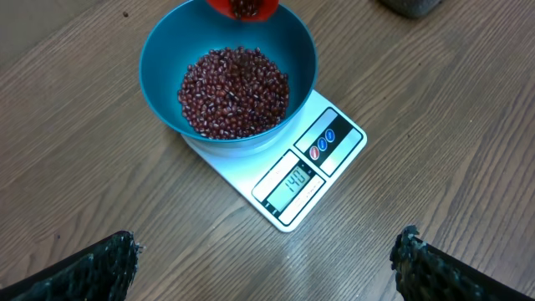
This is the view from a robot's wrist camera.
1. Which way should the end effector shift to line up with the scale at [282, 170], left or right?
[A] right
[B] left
[A] right
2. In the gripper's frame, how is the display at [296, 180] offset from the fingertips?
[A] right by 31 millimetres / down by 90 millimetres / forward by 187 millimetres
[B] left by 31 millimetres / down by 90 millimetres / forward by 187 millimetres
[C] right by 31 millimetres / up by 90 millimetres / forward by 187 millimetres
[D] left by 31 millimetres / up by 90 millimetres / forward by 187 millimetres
[A] right by 31 millimetres / down by 90 millimetres / forward by 187 millimetres
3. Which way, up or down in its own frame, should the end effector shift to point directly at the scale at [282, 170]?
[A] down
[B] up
[A] down
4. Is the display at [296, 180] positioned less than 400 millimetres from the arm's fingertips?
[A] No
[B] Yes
[B] Yes
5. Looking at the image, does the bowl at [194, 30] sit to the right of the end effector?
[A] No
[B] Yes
[A] No
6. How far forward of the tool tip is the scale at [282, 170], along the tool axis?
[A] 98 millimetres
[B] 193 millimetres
[B] 193 millimetres
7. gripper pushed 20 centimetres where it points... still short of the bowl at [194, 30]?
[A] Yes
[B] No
[A] Yes
